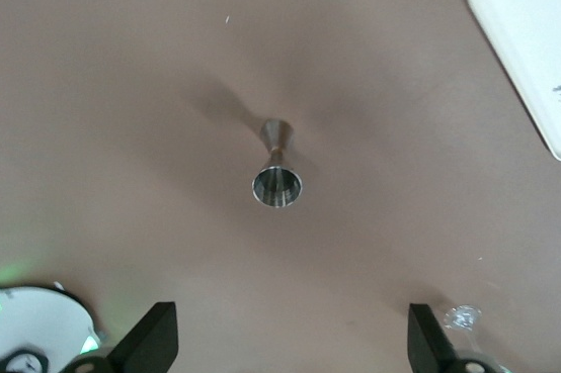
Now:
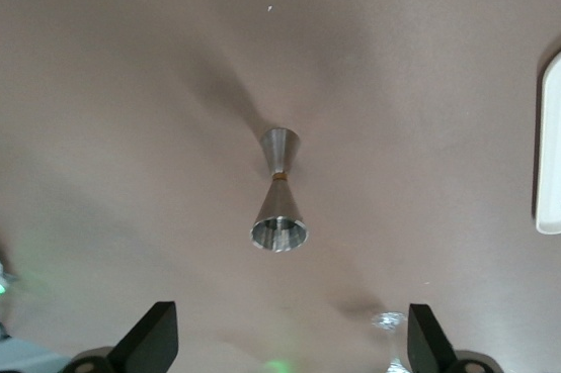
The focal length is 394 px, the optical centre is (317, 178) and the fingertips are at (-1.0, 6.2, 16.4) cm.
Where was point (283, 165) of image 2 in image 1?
[278, 145]
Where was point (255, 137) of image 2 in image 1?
[255, 135]
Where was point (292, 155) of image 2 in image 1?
[286, 138]
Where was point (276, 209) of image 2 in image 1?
[270, 165]
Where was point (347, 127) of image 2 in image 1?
[326, 103]
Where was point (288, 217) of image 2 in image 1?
[280, 167]
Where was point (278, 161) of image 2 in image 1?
[274, 143]
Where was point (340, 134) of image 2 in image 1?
[323, 111]
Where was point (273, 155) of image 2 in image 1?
[270, 141]
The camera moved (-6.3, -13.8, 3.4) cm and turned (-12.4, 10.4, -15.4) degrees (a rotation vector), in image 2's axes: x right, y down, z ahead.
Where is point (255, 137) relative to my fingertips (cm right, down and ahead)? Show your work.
In image 1: (255, 135)
Lens distortion: small
Without the rotation = (255, 135) rotated by (12.4, -10.4, 15.4) degrees = (201, 15)
Disparity in y = 15 − 137 = -122 px
Pixels from centre = 15 − 178 = -163 px
Depth = (focal length × move down − pixels from centre × move ahead) ÷ disparity = (394 × (-13.8) − (-163) × 3.4) ÷ (-122) = (-5437.2 − (-554.2)) ÷ (-122) = -4883 ÷ (-122) = 40.0 cm
Right of the camera = (x − centre x) × depth ÷ focal length = (255 − 317) × 40.0 ÷ 394 = -6.3 cm
Down from the camera = (y − centre y) × depth ÷ focal length = (137 − 178) × 40.0 ÷ 394 = -4.2 cm
From the fingertips = (right, down, depth) − fingertips = (-6.3, -4.2, 40.0) − (-1.0, 6.2, 16.4) = (-5.3, -10.4, 23.6) cm
Would the fingertips close on that exact spot? no
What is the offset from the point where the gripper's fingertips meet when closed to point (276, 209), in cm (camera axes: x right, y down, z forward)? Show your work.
In image 1: (270, 165)
Lens distortion: small
Without the rotation = (270, 165) rotated by (12.4, -10.4, 15.4) degrees = (210, 53)
Disparity in y = 53 − 209 = -156 px
Pixels from centre = 53 − 178 = -125 px
Depth = (focal length × move down − pixels from centre × move ahead) ÷ disparity = (394 × (-13.8) − (-125) × 3.4) ÷ (-156) = (-5437.2 − (-425)) ÷ (-156) = -5012.2 ÷ (-156) = 32.1 cm
Right of the camera = (x − centre x) × depth ÷ focal length = (276 − 317) × 32.1 ÷ 394 = -3.3 cm
Down from the camera = (y − centre y) × depth ÷ focal length = (209 − 178) × 32.1 ÷ 394 = 2.5 cm
From the fingertips = (right, down, depth) − fingertips = (-3.3, 2.5, 32.1) − (-1.0, 6.2, 16.4) = (-2.3, -3.7, 15.7) cm
Would the fingertips close on that exact spot? no
